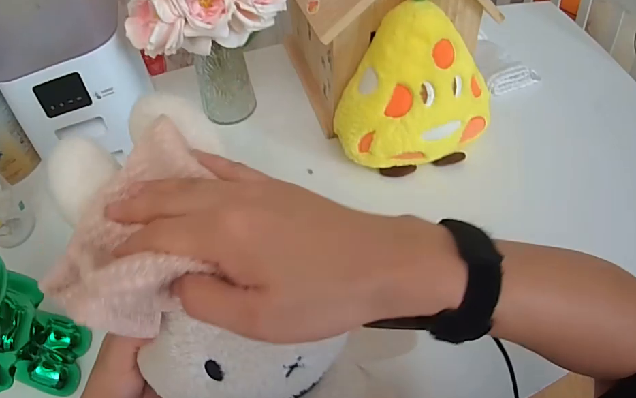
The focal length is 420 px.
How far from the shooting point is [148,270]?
189mm

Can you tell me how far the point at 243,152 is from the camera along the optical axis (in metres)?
0.528

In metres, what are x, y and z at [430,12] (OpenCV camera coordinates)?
(0.119, -0.181, 0.382)

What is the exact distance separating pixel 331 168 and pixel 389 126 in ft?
0.330

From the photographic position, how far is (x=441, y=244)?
0.655 feet

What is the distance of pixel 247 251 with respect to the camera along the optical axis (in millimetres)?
181

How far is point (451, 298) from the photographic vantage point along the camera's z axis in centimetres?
19.0

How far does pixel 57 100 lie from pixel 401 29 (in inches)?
15.29

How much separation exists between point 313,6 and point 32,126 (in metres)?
0.369

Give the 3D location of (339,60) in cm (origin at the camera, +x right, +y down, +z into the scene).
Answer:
(2.8, -15.2, 45.1)

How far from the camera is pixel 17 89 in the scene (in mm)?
379

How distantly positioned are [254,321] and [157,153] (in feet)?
0.438

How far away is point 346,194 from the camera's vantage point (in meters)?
0.474

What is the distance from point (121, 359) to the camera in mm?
235

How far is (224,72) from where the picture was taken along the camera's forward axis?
49.5 centimetres

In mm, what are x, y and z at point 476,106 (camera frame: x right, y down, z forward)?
(189, -103, 458)
